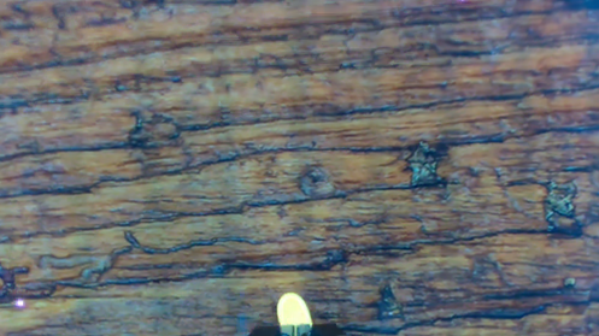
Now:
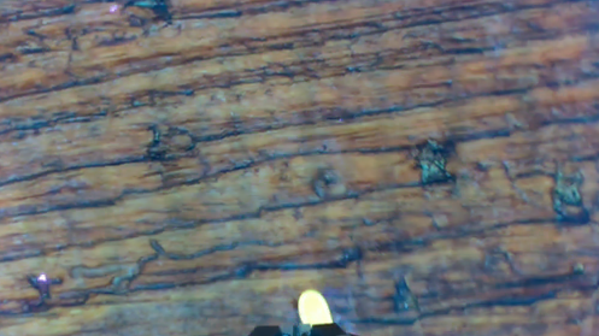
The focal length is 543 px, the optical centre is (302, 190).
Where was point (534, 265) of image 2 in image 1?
[524, 277]
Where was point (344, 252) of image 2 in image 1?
[328, 253]
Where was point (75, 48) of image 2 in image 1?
[61, 27]
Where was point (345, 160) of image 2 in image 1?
[334, 158]
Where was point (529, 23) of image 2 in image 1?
[528, 29]
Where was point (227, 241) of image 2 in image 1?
[206, 236]
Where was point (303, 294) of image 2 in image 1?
[283, 296]
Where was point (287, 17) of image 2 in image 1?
[283, 8]
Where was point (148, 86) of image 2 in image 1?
[135, 70]
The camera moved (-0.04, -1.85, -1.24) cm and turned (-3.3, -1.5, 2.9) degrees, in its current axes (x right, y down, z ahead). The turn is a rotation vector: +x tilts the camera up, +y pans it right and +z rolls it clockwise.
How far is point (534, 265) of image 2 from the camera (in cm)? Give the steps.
Match in image 1: (524, 277)
Lens distortion: small
With the camera's turn undone = (524, 277) rotated by (3.3, 1.5, -2.9) degrees = (543, 234)
Disparity in y = 234 - 265 = -31 px
Pixels from centre = 234 - 190 = 44 px
Depth = (focal length * move down - pixels from centre * move ahead) / disparity = (543 * (-1.85) - 44 * (-1.24)) / (-31) = (-1004.55 - (-54.56)) / (-31) = -949.99 / (-31) = 30.6 cm
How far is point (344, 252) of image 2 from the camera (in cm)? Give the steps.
Match in image 1: (328, 253)
Lens distortion: small
With the camera's turn undone = (328, 253) rotated by (3.3, 1.5, -2.9) degrees = (344, 220)
Disparity in y = 220 - 252 = -32 px
Pixels from centre = 220 - 190 = 30 px
Depth = (focal length * move down - pixels from centre * move ahead) / disparity = (543 * (-1.85) - 30 * (-1.24)) / (-32) = (-1004.55 - (-37.2)) / (-32) = -967.35 / (-32) = 30.2 cm
